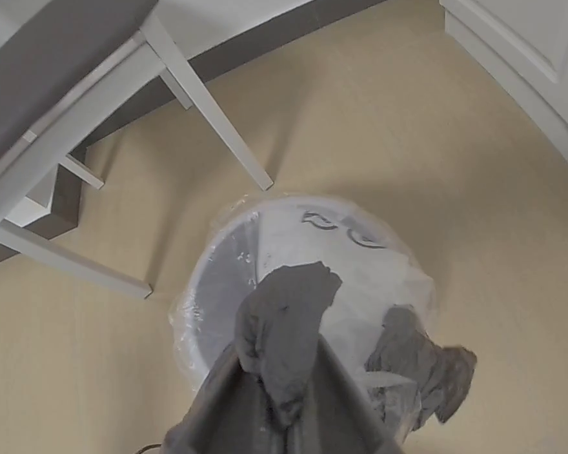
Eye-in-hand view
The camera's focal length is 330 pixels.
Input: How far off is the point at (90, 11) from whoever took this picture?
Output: 12.4 inches
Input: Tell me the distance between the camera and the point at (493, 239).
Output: 19.9 inches
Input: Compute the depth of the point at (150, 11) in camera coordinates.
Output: 11.8 inches
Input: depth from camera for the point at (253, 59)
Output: 33.3 inches
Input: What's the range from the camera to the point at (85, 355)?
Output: 26.0 inches
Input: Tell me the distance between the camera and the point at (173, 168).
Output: 30.6 inches
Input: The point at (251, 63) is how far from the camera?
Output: 33.2 inches
